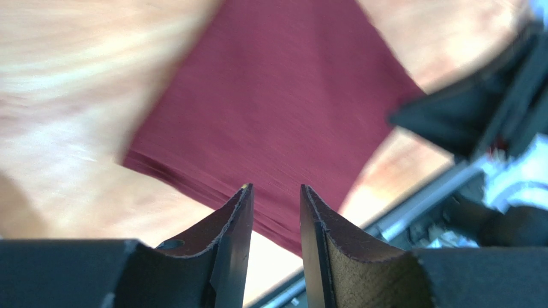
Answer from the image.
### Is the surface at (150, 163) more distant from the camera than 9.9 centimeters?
Yes

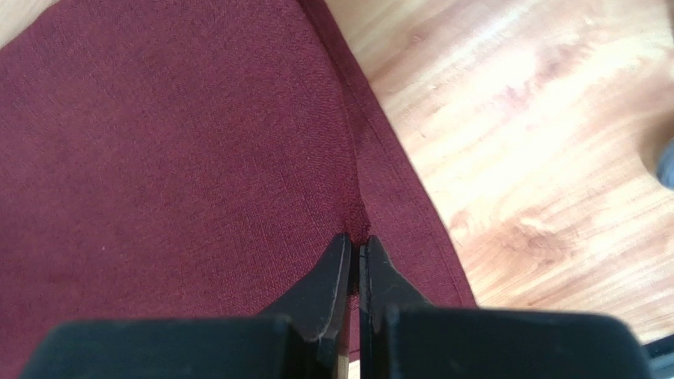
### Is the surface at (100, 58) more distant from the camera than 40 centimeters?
No

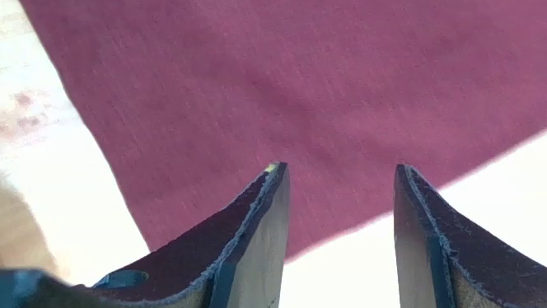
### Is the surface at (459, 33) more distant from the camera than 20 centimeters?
Yes

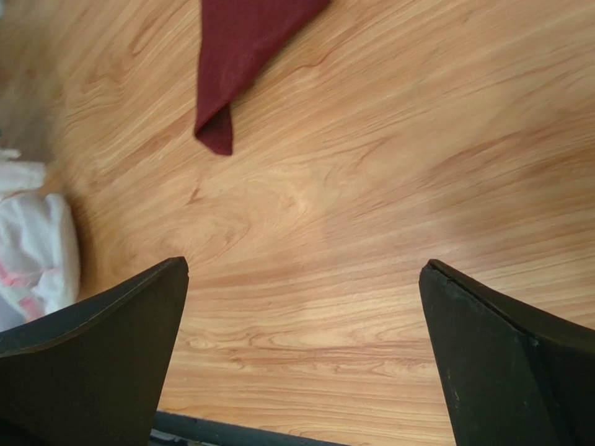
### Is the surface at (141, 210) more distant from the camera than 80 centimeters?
No

